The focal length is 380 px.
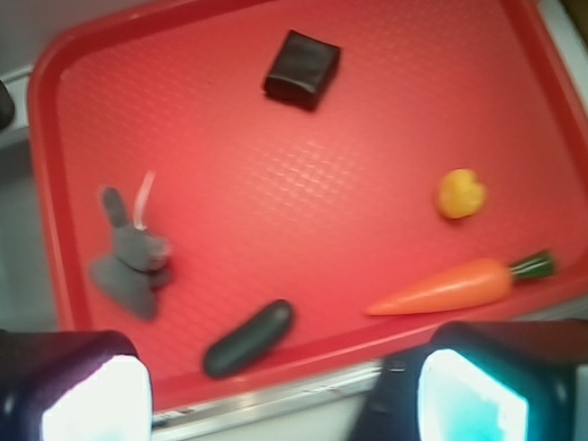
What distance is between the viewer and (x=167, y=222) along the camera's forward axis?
277 millimetres

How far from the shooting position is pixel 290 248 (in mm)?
274

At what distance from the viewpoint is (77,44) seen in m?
0.287

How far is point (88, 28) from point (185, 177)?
0.150m

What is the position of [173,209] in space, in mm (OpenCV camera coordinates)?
(-91, -9, 278)

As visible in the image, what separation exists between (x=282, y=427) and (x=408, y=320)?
4.54 inches

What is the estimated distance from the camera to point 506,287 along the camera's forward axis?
0.254m

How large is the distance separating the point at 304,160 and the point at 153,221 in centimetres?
12.3

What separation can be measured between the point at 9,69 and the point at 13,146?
0.234ft

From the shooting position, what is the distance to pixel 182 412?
254 mm

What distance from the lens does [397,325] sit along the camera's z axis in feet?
0.852

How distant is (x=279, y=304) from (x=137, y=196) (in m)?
0.135

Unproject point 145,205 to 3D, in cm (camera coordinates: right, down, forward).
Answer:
(-11.3, -1.1, 27.8)

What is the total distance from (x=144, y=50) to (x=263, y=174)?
5.69 inches

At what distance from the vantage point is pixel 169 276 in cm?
26.8

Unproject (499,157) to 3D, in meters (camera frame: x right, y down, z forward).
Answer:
(0.153, -0.047, 0.281)

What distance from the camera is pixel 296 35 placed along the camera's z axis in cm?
27.3

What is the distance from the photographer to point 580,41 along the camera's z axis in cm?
29.9
